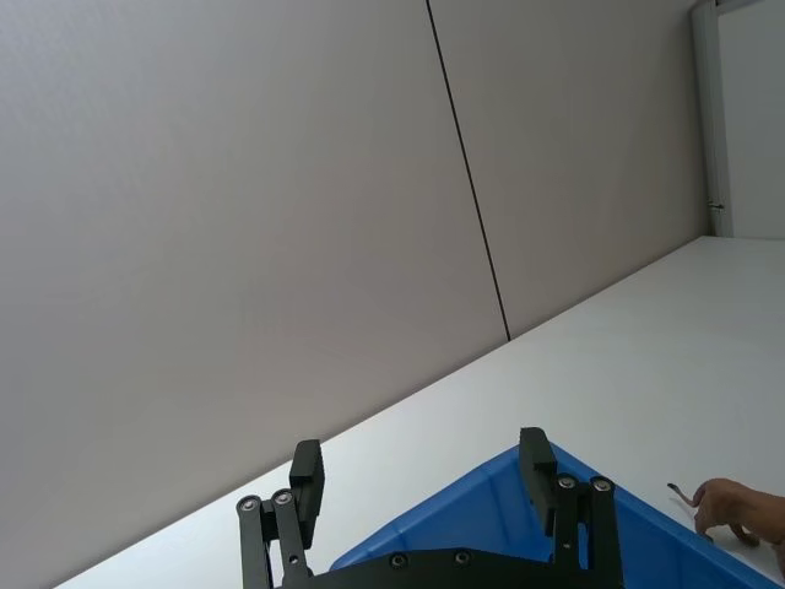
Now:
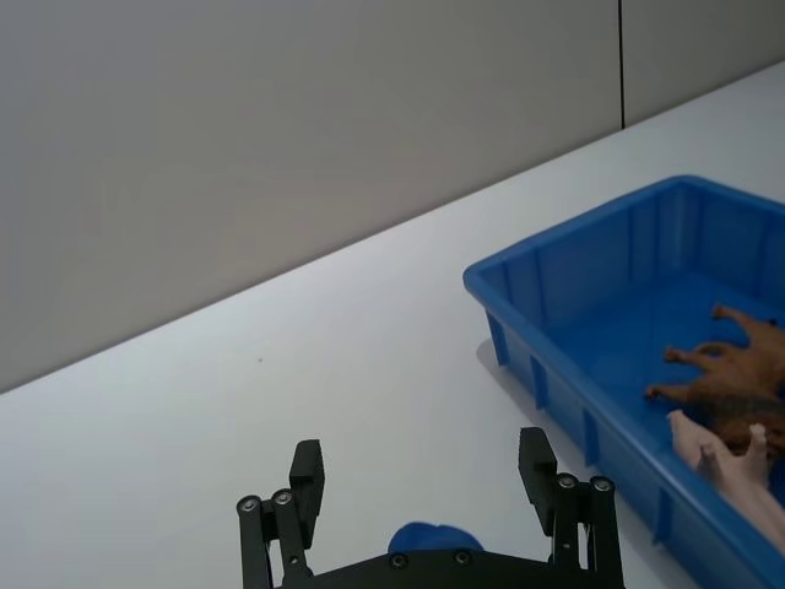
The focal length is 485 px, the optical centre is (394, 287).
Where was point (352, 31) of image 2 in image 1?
[242, 290]
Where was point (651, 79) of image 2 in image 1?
[527, 296]
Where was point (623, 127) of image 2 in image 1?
[508, 338]
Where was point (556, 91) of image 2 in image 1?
[442, 316]
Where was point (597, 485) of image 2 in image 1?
on the gripper
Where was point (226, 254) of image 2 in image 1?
[107, 516]
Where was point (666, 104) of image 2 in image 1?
[544, 314]
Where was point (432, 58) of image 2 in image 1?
[321, 303]
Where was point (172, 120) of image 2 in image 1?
[53, 390]
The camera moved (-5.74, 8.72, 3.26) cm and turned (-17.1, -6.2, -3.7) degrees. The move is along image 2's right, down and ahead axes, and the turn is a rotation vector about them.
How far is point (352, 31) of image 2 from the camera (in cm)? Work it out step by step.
Same point in image 1: (242, 290)
Lens distortion: small
Corrected for the turn = (242, 290) rotated by (17.1, 6.2, 3.7) degrees = (298, 135)
Shift in y = 135 - 31 = 104 px
Pixels from centre = 135 - 287 = -152 px
Depth = (focal length * move down - pixels from centre * move ahead) / shift = (485 * 8.72 - (-152) * 3.26) / 104 = (4229.2 - (-495.52)) / 104 = 4724.72 / 104 = 45.4 cm
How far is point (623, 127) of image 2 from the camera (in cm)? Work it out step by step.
Same point in image 1: (508, 338)
Lens distortion: small
Corrected for the turn = (508, 338) rotated by (17.1, 6.2, 3.7) degrees = (568, 201)
Shift in y = 201 - 127 = 74 px
Pixels from centre = 201 - 287 = -86 px
Depth = (focal length * move down - pixels from centre * move ahead) / shift = (485 * 8.72 - (-86) * 3.26) / 74 = (4229.2 - (-280.36)) / 74 = 4509.56 / 74 = 60.9 cm
